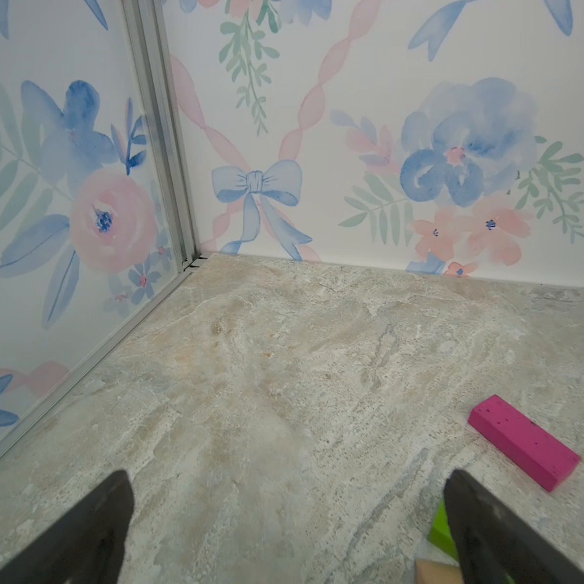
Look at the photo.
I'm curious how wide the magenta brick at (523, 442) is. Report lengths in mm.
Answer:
Roughly 31 mm.
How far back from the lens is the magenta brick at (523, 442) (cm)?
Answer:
Roughly 22.5 cm.
